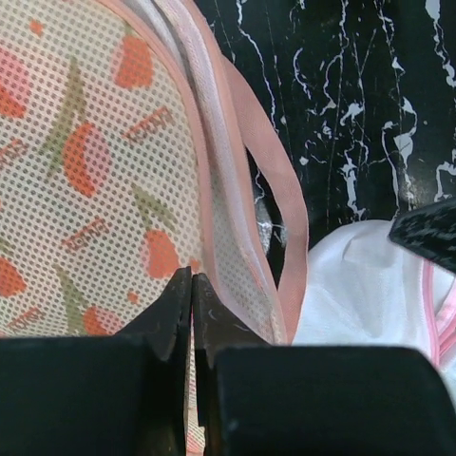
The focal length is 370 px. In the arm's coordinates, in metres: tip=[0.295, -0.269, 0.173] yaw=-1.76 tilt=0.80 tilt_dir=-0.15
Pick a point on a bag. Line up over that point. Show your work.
Bag: at (75, 133)
Where the gripper would land: (195, 279)
Offset right in the image ≈ -0.052 m
Offset up in the image ≈ 0.059 m
Image right, in the arm's axes = (cos(yaw), sin(yaw)) = (cos(-1.76), sin(-1.76)) = (-0.188, -0.982)
Image up, in the arm's axes = (-sin(yaw), cos(yaw)) = (0.982, -0.188)
Move = offset right × image right + offset up × image up = -0.052 × (-0.188, -0.982) + 0.059 × (0.982, -0.188) = (0.068, 0.040) m
New position = tip + move = (0.295, -0.269) + (0.068, 0.040) = (0.363, -0.229) m
Distance to move = √(0.068² + 0.040²) = 0.079 m
Lined up before the move (within 0.02 m)? 0.079 ≥ 0.02, so no
